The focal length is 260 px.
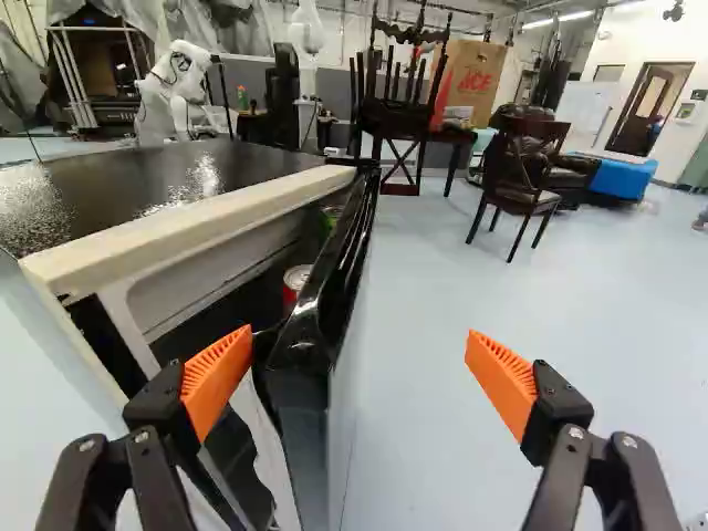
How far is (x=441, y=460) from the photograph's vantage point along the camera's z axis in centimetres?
81.0

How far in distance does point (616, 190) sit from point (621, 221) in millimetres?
401

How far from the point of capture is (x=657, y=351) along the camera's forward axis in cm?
128.2

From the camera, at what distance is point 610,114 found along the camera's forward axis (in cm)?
564.6

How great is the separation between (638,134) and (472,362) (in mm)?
8174

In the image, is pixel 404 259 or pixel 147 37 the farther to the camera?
pixel 147 37

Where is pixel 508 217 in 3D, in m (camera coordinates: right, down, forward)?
(1.466, -0.619, 2.707)

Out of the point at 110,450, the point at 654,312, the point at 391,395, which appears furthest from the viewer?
the point at 654,312

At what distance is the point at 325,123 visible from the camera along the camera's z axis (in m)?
2.654

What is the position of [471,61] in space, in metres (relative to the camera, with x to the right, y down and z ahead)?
(0.851, -1.741, 2.090)

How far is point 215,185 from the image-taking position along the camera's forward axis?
1.091 ft

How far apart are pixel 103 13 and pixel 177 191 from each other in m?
5.461

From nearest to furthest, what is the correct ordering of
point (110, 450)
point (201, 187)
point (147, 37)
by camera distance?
point (110, 450) → point (201, 187) → point (147, 37)

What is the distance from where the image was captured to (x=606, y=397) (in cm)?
104.3

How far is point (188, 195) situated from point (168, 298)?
125mm

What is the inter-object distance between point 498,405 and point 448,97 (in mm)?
2674

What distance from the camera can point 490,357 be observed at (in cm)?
15.0

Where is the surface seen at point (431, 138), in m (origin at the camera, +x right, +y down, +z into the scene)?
(0.525, -1.102, 2.087)

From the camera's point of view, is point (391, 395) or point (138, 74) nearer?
point (391, 395)

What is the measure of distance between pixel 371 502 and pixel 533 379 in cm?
81.2

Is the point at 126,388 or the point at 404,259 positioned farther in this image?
the point at 404,259

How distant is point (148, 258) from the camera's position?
0.211 m

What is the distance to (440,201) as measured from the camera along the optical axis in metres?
2.985
